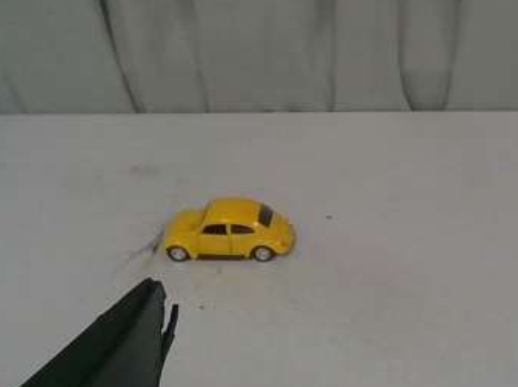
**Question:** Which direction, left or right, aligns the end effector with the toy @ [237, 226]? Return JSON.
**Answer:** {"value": "left"}

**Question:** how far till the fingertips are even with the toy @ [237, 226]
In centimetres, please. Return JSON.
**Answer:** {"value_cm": 28}

